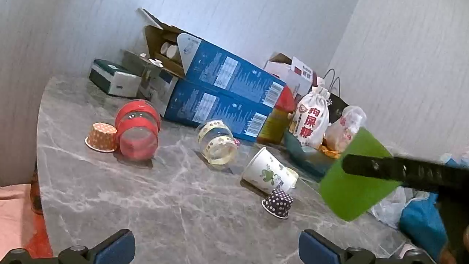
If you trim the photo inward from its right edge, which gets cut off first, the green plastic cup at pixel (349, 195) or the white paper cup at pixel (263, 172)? the green plastic cup
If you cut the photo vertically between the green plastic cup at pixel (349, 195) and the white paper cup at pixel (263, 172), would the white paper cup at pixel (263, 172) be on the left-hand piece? yes
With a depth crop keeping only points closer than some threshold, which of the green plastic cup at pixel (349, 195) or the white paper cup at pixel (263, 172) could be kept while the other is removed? the green plastic cup
